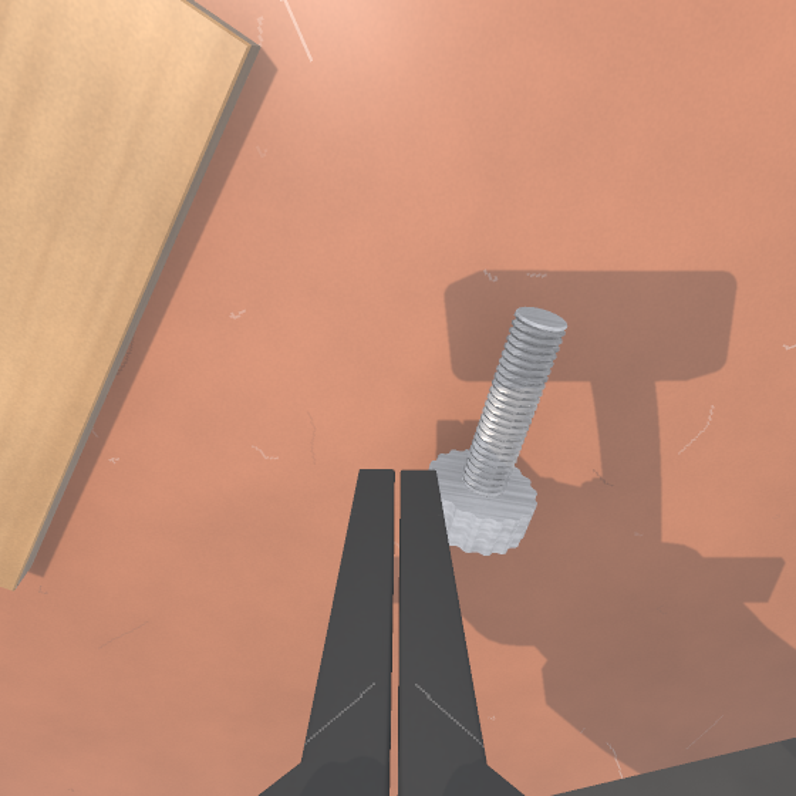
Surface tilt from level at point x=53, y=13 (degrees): 0°
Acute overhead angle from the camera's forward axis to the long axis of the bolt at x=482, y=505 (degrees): 14°
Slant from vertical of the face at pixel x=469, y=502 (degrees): 0°
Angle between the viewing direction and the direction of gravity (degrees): 30°
